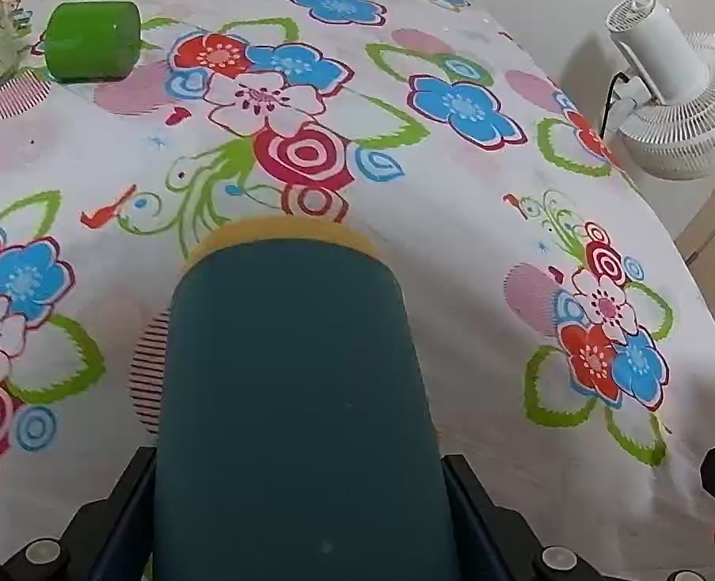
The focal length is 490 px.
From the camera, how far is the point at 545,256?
0.752ft

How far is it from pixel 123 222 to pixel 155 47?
176 millimetres

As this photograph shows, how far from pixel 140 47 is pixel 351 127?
156 millimetres

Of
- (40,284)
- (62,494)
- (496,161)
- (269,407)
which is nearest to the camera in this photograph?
(269,407)

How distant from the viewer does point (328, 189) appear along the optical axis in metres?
0.222

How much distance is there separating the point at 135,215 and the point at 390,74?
205 millimetres

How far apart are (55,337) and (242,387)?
0.103m

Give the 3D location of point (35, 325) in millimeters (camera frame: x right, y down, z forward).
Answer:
(-118, 11, 151)

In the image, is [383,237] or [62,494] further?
[383,237]

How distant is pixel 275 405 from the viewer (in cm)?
9.1

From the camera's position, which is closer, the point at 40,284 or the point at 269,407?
the point at 269,407

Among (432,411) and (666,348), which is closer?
(432,411)

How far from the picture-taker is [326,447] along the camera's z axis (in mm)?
87

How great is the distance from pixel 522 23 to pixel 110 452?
79.7 centimetres

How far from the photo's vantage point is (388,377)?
10.3 cm

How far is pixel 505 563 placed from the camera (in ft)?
0.239

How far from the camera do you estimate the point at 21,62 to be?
26.2cm

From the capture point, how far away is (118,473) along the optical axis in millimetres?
129

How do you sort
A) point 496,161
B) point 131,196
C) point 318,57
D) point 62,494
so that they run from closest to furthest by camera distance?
point 62,494, point 131,196, point 496,161, point 318,57

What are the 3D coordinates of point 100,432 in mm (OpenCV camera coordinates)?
(-82, 45, 135)

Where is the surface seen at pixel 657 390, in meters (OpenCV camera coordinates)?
(0.144, 0.043, 0.196)

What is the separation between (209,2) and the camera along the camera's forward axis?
351 mm

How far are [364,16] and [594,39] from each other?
55.5cm
